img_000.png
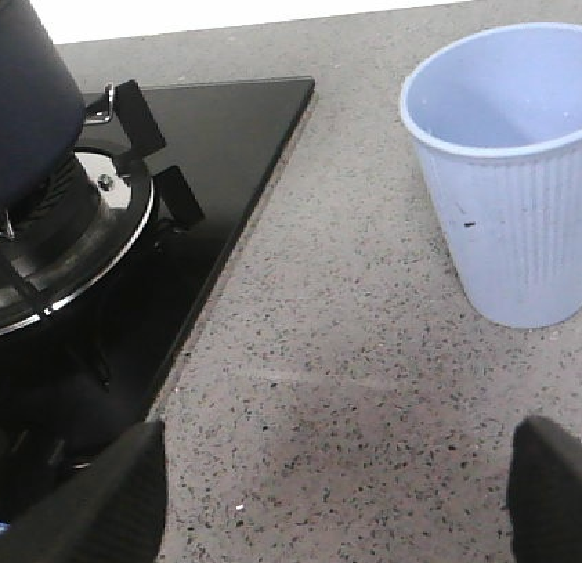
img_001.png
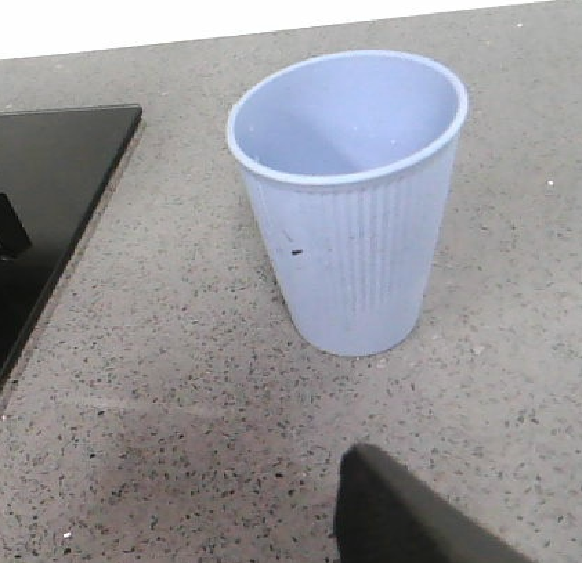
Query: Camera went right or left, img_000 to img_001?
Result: right
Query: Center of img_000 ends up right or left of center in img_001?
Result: left
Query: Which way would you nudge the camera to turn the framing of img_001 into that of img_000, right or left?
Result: left
